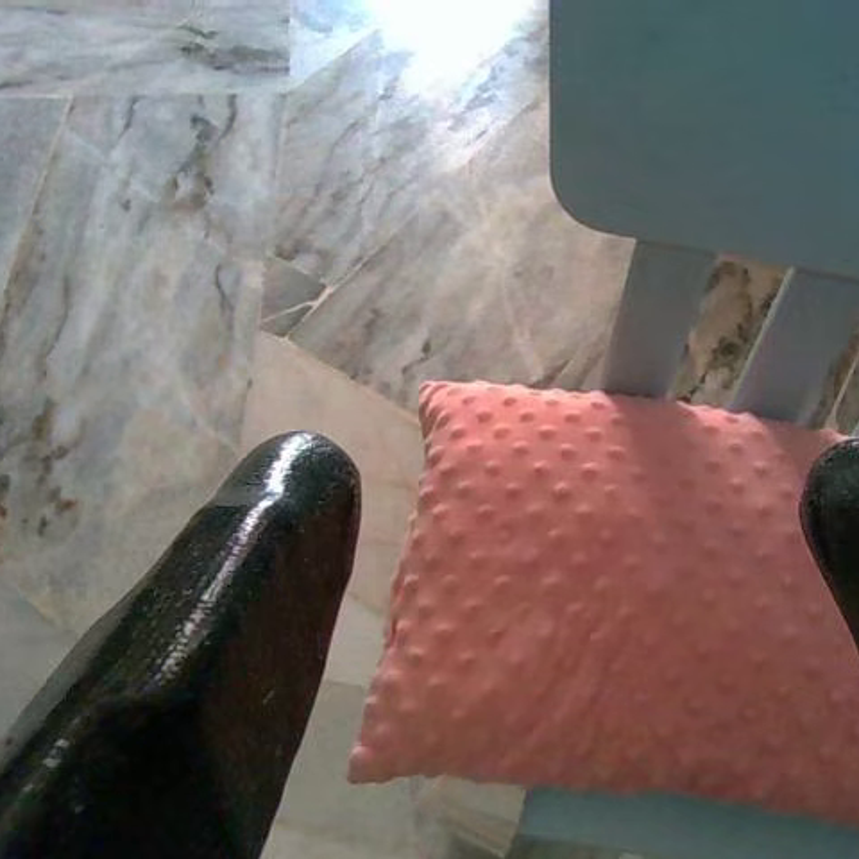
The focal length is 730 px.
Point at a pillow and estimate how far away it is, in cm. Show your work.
Location: (614, 616)
Opposite edges: (643, 789), (681, 404)
Span in pixels = sqrt((681 - 643)^2 + (789 - 404)^2) = 387 px
True span: about 22.1 cm
Distance from the camera = focal length * true span / span in pixels = 730 * 22.1 / 387 = 41.7 cm
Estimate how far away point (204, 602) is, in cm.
6.4
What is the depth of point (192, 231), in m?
0.97
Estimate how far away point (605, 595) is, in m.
0.39
